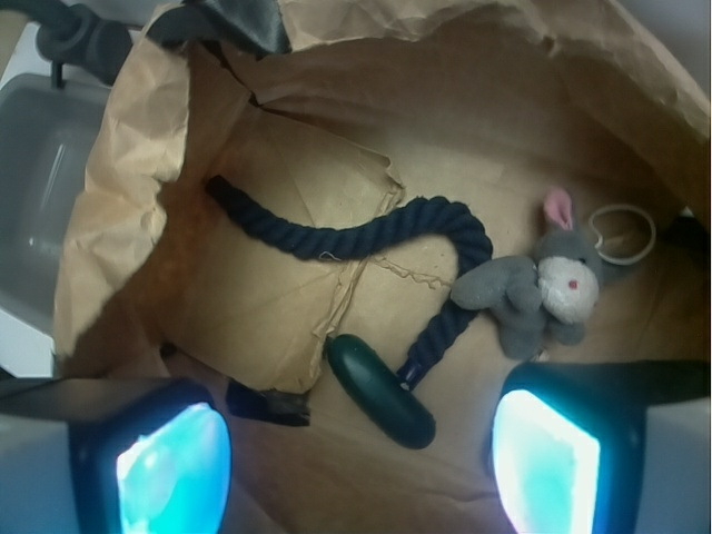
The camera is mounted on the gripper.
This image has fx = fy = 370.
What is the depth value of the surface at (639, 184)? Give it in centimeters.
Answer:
16.7 cm
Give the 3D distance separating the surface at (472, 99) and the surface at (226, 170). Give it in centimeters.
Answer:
13.5 cm
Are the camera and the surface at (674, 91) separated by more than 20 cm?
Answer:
no
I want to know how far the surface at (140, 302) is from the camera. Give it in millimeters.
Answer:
183 mm
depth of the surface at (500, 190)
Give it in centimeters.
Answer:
19.1 cm
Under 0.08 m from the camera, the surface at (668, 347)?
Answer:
no
